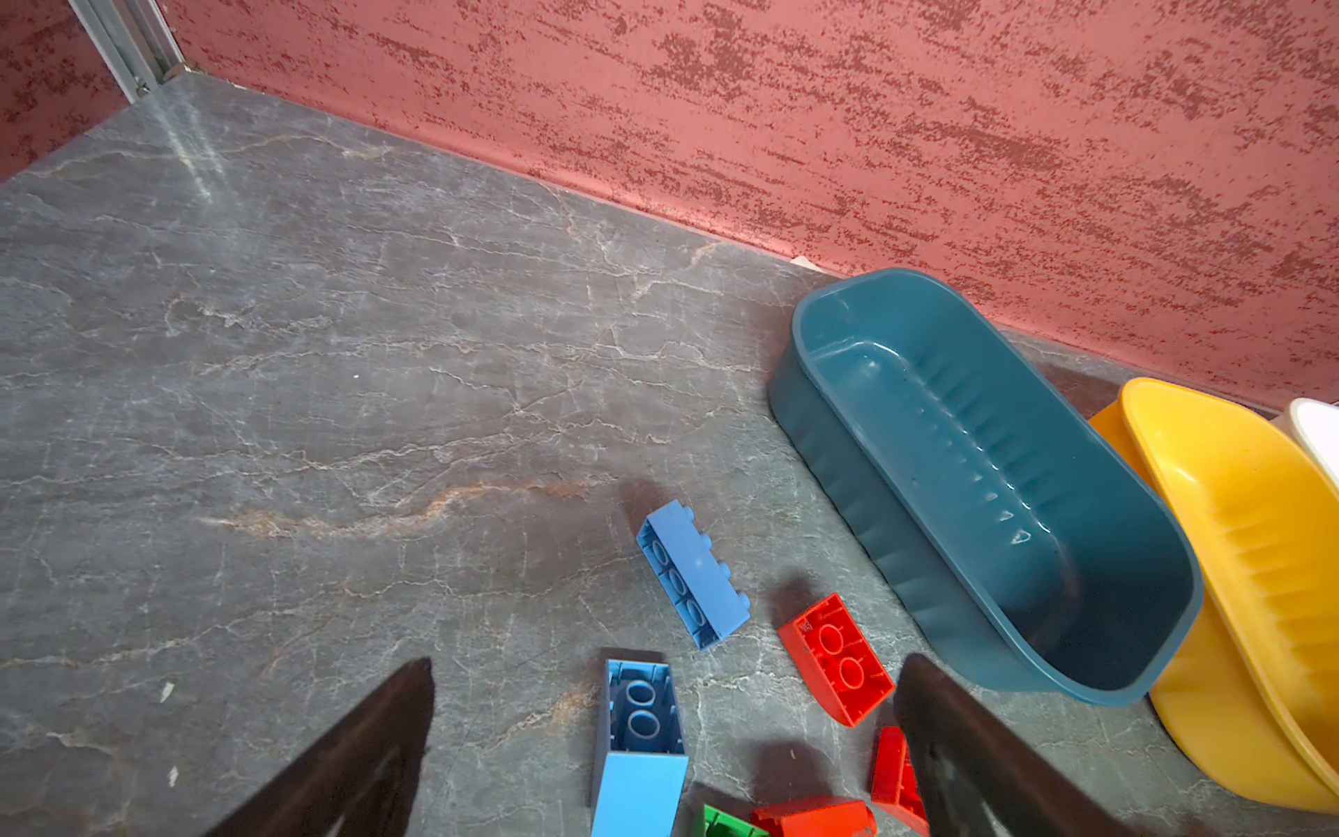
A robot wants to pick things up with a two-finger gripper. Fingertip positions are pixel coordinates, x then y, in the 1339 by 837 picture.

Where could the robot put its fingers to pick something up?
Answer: [[781, 598], [859, 741]]

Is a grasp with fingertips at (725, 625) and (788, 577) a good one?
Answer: No

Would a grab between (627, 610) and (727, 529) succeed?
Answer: Yes

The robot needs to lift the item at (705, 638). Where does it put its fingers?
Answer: [[651, 603], [720, 554]]

